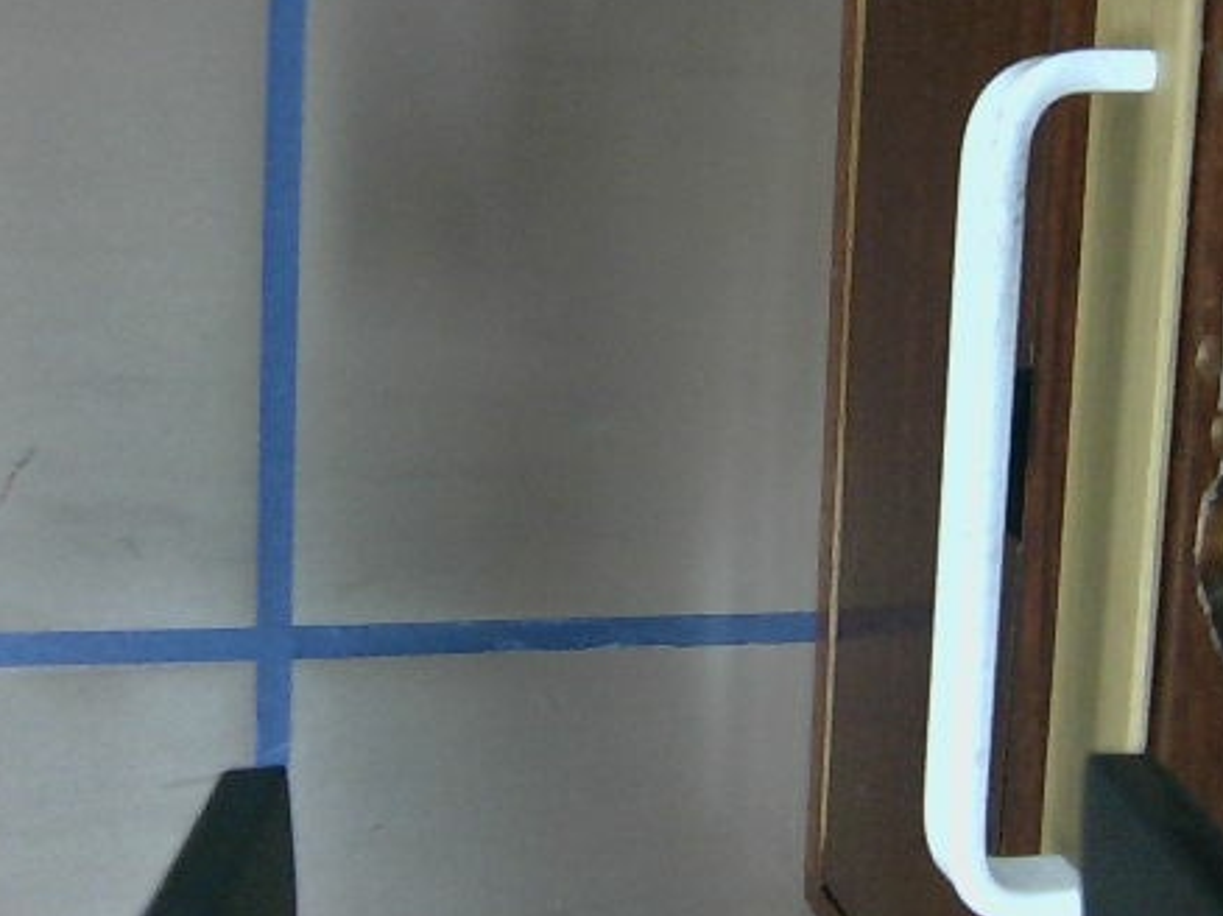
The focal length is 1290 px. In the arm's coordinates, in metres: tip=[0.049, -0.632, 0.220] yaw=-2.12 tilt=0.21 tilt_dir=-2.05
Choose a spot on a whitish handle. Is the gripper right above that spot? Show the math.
Whitish handle: at (1026, 892)
Going straight down, the gripper lands at: (465, 448)
Offset right in the picture ≈ 0.088 m
Offset up in the picture ≈ -0.063 m
Picture right, in the arm's axes = (cos(yaw), sin(yaw)) = (cos(-2.12), sin(-2.12)) = (-0.522, -0.853)
Picture up, in the arm's axes = (-sin(yaw), cos(yaw)) = (0.853, -0.522)
Move = offset right · picture right + offset up · picture up = 0.088 · (-0.522, -0.853) + (-0.063) · (0.853, -0.522) = (-0.100, -0.042) m
Target = tip + move = (0.049, -0.632) + (-0.100, -0.042) = (-0.051, -0.674) m
Distance to move = √((-0.100)² + (-0.042)²) = 0.108 m
Lined up (within 0.02 m)? 0.108 ≥ 0.02, so no
